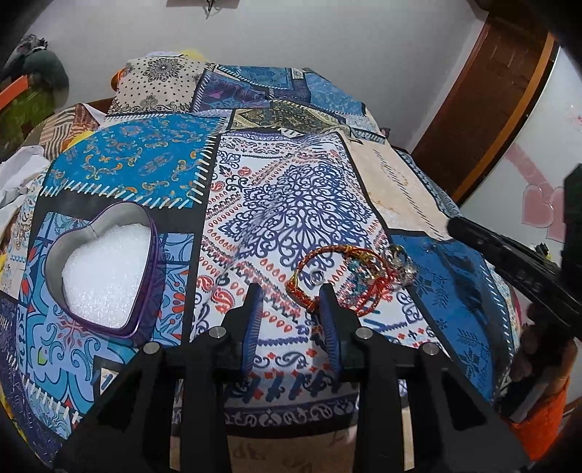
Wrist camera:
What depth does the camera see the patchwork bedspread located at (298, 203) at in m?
0.172
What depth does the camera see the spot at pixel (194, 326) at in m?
0.124
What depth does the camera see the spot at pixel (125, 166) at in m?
0.187
